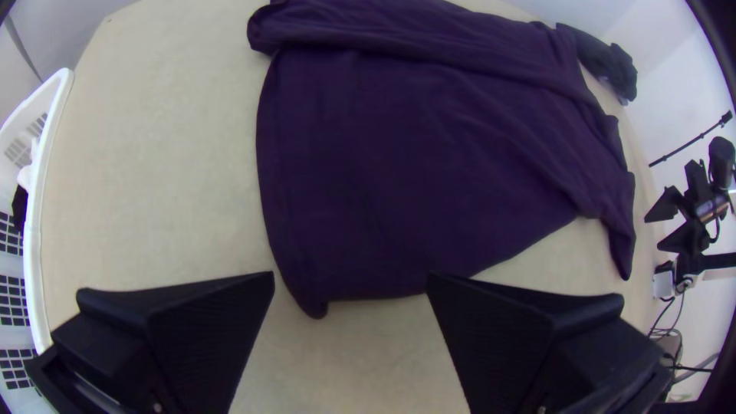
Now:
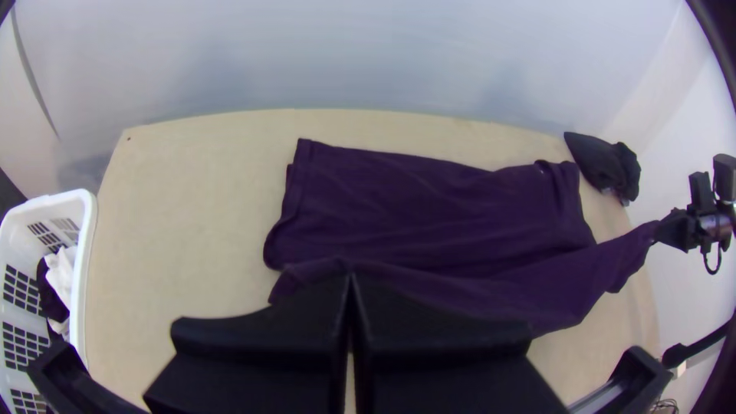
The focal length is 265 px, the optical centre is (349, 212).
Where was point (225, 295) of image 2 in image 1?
[198, 92]
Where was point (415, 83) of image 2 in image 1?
out of view
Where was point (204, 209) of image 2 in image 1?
[184, 34]
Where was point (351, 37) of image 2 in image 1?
out of view
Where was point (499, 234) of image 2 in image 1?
[502, 55]
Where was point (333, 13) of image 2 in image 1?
out of view
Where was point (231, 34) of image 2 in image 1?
out of view
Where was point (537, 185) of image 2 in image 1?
[533, 37]
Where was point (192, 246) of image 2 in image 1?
[168, 63]
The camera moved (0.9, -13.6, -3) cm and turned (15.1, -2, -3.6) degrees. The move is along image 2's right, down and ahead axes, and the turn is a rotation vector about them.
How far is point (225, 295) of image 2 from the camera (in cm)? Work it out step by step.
In image 1: (198, 92)
Lens distortion: too large to triangulate
Depth by eye: about 22.7 cm
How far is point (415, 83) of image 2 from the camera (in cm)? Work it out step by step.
In image 1: out of view, so can't triangulate
Depth by eye: about 49.8 cm
